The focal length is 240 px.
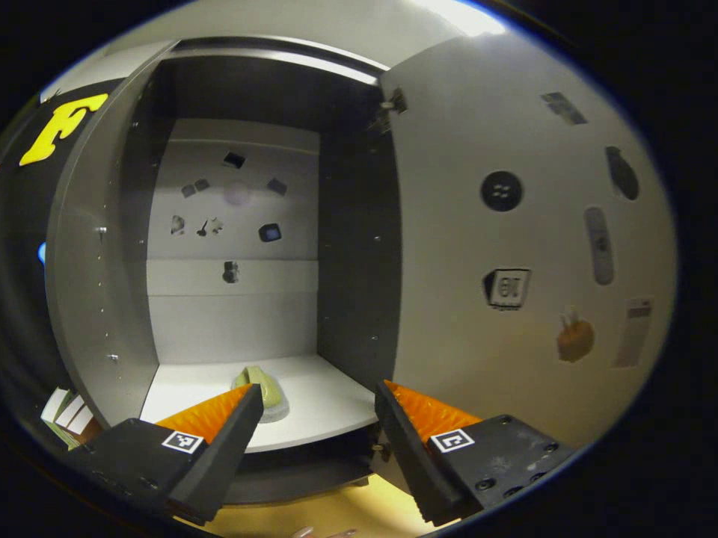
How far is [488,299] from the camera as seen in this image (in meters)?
0.190

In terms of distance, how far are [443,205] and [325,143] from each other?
39.8 centimetres

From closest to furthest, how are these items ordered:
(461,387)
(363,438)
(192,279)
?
(461,387), (363,438), (192,279)

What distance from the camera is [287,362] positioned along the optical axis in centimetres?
44.4

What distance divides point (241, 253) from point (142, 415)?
1.236 ft

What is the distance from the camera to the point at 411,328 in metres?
0.271

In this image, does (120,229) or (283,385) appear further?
(283,385)

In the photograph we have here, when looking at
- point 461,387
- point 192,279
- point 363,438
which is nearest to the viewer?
point 461,387

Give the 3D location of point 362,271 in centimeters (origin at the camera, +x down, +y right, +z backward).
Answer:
(0.5, 0.6, -37.2)

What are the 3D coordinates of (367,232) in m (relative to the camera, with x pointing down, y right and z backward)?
(-0.062, 0.014, -0.360)

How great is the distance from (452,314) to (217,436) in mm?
223

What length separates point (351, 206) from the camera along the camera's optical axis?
1.303 ft

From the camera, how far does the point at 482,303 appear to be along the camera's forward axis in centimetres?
19.7

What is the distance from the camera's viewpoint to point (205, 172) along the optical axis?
1.244 ft

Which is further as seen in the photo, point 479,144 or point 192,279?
point 192,279

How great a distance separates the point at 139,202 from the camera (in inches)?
9.80

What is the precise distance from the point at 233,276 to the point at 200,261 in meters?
0.074

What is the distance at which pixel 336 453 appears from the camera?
33.1cm

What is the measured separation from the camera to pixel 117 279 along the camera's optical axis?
0.606ft

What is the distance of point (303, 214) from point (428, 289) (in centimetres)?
35.7

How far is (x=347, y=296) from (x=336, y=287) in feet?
0.144

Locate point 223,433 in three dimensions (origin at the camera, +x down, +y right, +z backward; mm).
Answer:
(84, -55, -68)

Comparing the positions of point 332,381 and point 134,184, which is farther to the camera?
point 332,381
